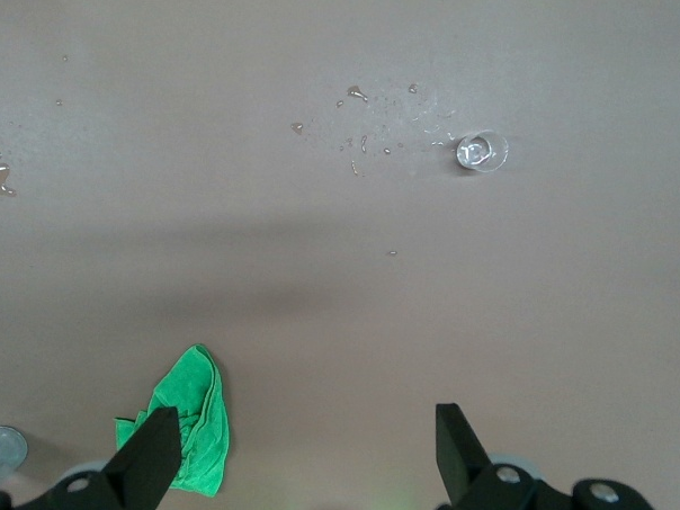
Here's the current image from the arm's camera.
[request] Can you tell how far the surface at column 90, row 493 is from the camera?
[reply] ~3.9 in
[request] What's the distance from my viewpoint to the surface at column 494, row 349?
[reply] ~25.2 in
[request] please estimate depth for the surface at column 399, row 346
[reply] ~25.2 in
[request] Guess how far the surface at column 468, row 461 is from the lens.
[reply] ~4.5 in
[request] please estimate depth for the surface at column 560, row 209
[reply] ~23.4 in
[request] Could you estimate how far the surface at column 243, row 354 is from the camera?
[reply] ~25.4 in
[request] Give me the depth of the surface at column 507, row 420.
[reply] ~26.2 in
